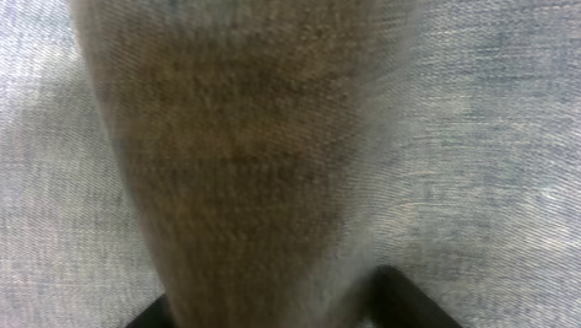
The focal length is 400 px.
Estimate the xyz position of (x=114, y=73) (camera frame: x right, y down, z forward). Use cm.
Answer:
(-4.3, -2.2, 9.7)

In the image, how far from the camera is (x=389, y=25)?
90 mm

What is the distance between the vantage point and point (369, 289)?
0.10 m

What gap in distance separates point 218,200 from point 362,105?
4.3cm

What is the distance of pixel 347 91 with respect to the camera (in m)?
0.10

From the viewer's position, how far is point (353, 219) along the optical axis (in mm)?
101

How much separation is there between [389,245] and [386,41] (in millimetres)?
50

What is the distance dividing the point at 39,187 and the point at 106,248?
2.2 centimetres

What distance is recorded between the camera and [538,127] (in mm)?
86

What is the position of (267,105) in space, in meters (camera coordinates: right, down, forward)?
(-0.006, -0.014, 0.097)

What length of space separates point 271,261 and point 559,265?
6.8cm

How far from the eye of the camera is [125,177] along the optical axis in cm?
10.2

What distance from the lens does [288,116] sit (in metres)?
0.10

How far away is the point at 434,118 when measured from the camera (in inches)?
3.56

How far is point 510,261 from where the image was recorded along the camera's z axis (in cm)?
9.3

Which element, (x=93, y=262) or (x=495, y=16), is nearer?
(x=495, y=16)

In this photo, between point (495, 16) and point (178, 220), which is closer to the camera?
point (495, 16)

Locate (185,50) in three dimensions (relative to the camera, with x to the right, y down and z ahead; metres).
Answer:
(-0.026, -0.028, 0.096)

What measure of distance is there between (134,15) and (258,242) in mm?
64

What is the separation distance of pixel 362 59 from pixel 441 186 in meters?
0.04
